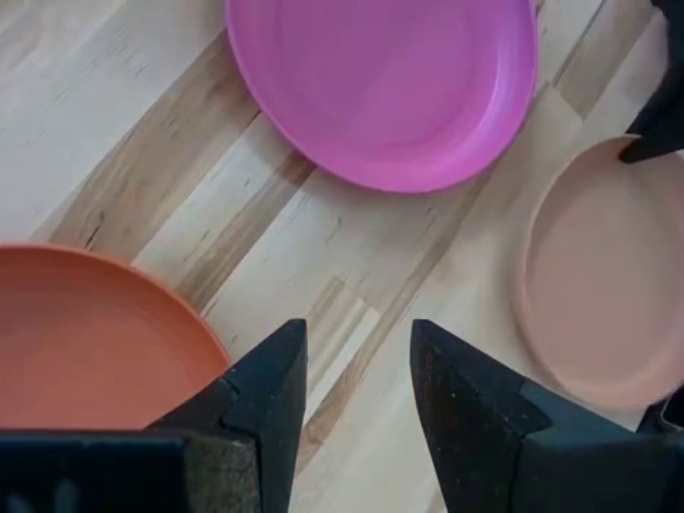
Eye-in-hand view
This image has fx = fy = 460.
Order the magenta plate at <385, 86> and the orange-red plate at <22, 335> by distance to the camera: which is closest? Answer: Going with the orange-red plate.
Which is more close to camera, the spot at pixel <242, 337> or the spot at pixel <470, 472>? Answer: The spot at pixel <470, 472> is nearer.
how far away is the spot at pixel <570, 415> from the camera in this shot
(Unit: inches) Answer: Roughly 2.5in.
